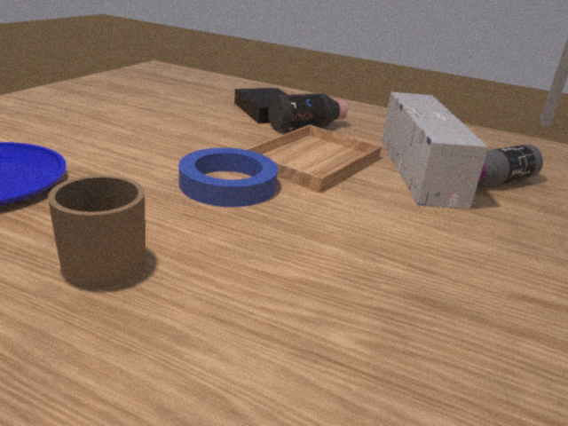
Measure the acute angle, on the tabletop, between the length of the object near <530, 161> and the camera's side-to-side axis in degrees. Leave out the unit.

30

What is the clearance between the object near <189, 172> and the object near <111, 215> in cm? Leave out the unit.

10

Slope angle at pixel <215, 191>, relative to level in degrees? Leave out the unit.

90

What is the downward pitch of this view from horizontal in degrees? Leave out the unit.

28

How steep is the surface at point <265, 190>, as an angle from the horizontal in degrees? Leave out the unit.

90

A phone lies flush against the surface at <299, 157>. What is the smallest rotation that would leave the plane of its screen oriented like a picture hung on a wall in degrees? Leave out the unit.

90

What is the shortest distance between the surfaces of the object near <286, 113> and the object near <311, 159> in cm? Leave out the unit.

1

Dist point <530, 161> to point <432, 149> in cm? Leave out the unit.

18

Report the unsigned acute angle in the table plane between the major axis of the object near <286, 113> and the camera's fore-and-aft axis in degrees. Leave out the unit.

62

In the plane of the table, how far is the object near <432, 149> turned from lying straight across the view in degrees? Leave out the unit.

89

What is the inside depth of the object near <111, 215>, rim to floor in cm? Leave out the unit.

6

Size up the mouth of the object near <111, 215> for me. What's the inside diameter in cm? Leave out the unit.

6

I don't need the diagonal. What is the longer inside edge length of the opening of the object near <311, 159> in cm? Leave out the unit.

15

